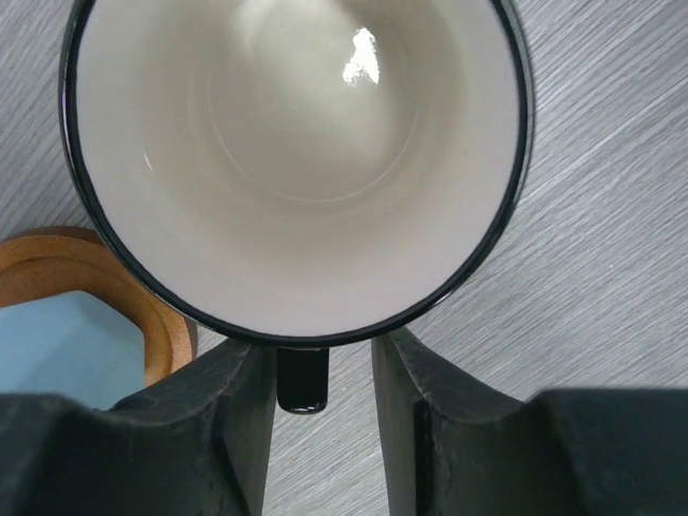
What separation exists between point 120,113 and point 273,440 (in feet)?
0.671

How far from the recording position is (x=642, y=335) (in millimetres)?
232

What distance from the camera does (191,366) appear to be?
0.314 feet

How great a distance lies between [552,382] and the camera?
244 millimetres

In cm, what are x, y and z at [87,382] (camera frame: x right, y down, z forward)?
(-9.1, 4.4, 16.1)

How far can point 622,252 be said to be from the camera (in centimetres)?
21.3

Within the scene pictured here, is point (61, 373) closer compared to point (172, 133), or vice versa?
point (172, 133)

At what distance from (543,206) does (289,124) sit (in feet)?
0.377

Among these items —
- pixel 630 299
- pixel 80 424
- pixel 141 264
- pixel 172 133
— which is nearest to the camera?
pixel 80 424

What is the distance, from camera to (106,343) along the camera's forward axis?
0.180 meters

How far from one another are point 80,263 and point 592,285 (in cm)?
23.2

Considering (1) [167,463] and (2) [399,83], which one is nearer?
(1) [167,463]

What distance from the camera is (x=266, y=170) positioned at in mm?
169

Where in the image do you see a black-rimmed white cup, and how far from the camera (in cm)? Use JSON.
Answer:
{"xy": [299, 141], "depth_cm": 16.8}

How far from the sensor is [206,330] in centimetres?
22.3

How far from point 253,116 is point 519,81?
10.0cm

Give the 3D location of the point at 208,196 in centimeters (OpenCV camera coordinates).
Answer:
(-3.8, -1.7, 13.0)

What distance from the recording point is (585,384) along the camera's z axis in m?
0.244
